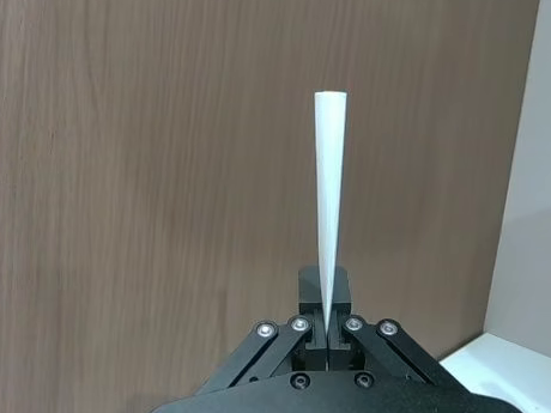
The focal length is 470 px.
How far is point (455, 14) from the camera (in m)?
0.521
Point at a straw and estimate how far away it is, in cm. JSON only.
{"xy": [330, 199], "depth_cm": 15.5}
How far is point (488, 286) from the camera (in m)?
0.764
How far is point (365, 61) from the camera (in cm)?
42.5
